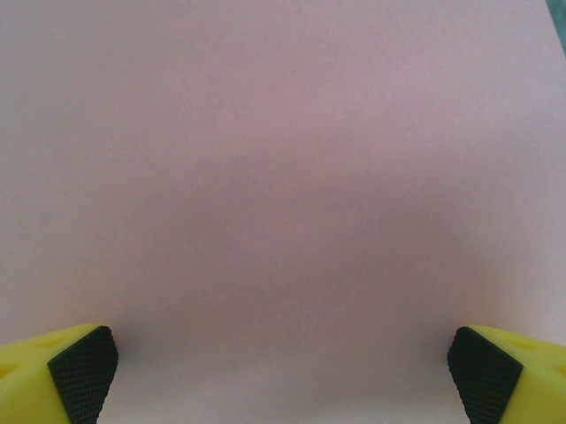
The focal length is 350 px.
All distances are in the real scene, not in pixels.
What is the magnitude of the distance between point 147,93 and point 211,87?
16mm

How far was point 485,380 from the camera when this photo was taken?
79 mm

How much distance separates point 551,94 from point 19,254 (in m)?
0.14

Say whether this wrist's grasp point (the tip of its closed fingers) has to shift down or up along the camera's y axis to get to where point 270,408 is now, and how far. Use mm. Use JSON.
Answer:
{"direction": "down", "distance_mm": 18}

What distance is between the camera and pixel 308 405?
0.305 feet

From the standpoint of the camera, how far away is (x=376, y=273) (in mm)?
89

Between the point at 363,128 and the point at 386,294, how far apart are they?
4.3 cm

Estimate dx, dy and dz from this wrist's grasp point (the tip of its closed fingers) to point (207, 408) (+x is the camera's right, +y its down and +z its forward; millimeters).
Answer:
(-21, 18, 0)

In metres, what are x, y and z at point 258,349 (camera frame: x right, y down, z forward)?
(-0.005, 0.036, 0.092)

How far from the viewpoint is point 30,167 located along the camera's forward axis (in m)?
0.09

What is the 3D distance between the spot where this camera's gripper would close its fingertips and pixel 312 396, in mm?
17

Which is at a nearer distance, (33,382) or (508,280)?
(33,382)

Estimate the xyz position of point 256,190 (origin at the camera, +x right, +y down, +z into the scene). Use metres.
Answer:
(-0.005, -0.006, 0.088)

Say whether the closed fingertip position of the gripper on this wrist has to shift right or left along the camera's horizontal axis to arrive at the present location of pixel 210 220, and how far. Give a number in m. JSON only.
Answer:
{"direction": "left", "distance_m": 0.019}

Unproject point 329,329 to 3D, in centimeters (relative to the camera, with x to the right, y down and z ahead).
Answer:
(1.3, 3.1, 9.1)

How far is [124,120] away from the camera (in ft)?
0.28

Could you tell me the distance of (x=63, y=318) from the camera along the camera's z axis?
92 mm

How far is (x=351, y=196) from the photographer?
3.45 inches

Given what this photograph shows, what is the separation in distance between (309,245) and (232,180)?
0.03 metres

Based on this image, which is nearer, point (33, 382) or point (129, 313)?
point (33, 382)

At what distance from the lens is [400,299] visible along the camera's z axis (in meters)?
0.09

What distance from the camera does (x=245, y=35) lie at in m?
0.09

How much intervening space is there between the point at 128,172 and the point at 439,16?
0.282ft

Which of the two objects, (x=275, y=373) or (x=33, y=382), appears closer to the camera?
(x=33, y=382)

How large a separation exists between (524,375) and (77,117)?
11.5cm
